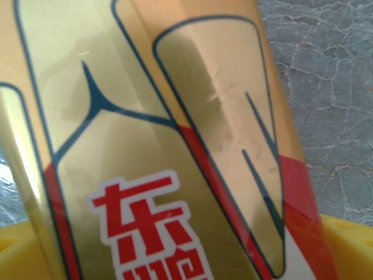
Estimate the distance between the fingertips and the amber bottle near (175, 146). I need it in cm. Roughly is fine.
6 centimeters
